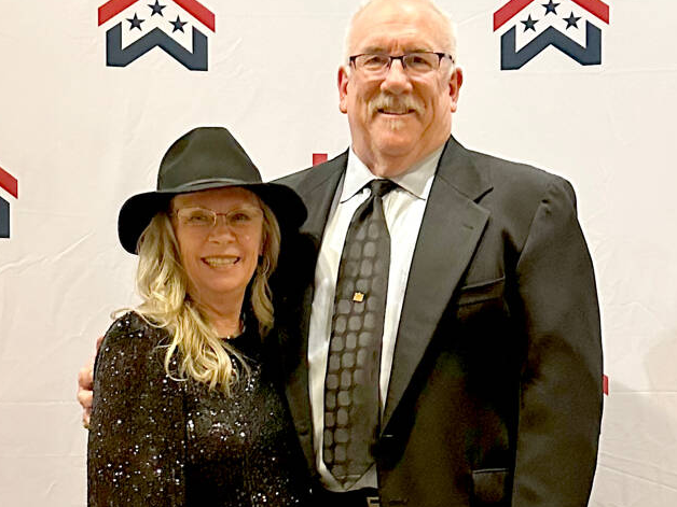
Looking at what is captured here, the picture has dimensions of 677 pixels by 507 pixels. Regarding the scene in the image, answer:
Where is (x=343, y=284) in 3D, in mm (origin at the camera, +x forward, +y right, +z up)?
(1577, 8, -49)

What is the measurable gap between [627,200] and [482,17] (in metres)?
0.47

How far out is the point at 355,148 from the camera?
66.4 inches

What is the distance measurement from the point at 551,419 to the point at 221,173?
600 millimetres

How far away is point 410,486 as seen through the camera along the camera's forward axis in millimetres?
1483

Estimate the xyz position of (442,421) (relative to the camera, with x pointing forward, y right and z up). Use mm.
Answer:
(1482, 153, -247)

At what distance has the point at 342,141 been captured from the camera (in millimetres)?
2055

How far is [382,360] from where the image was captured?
1.52 meters

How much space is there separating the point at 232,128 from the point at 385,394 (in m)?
0.76

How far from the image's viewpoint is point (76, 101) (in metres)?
2.02

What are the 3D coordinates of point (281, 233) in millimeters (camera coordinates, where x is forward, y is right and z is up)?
(1608, -90, 33)

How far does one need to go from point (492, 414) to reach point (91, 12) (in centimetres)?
115

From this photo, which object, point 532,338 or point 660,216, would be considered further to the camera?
point 660,216

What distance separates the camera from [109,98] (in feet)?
6.66

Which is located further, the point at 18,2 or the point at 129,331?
the point at 18,2

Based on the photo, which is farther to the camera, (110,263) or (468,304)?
(110,263)

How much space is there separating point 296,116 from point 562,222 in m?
0.73

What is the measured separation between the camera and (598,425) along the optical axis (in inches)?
58.7

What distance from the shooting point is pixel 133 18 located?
2042 mm

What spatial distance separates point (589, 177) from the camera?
202 centimetres

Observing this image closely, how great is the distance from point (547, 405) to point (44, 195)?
1.11 meters
